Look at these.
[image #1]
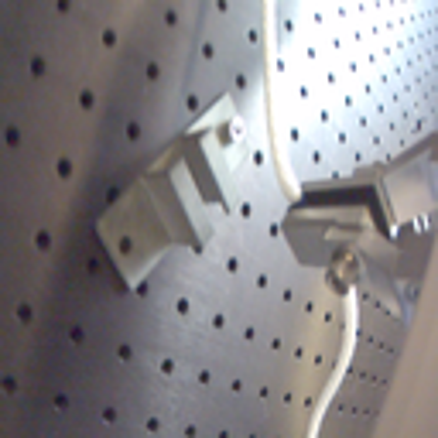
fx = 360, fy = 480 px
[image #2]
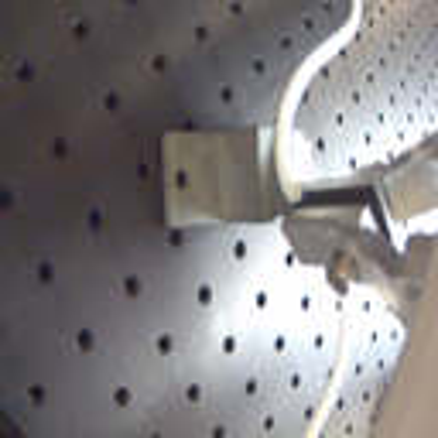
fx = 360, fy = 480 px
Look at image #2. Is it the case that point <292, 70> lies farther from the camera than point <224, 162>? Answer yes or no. Yes
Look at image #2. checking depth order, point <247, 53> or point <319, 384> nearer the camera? Point <247, 53>
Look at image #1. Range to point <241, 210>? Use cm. 20.6 cm
